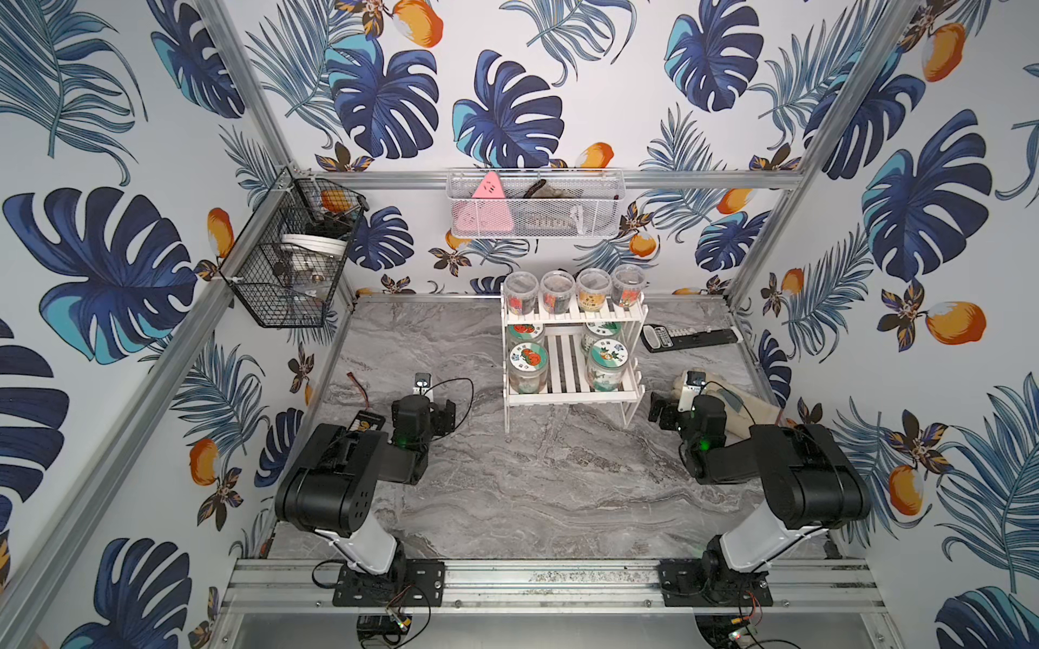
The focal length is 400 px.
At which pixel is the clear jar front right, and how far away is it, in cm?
(594, 285), 79.5 cm
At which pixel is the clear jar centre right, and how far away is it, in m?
(629, 282), 0.798 m
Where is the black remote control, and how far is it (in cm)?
(654, 337), 114.0 cm
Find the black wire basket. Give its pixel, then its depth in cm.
(297, 263), 92.6 cm
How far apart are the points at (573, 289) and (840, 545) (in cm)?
79.0
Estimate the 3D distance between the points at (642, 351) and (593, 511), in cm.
46.6
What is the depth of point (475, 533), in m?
0.82
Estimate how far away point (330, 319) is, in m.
1.18
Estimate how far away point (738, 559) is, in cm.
62.6
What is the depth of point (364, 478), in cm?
48.9
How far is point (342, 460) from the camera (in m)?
0.54
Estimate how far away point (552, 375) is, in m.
0.91
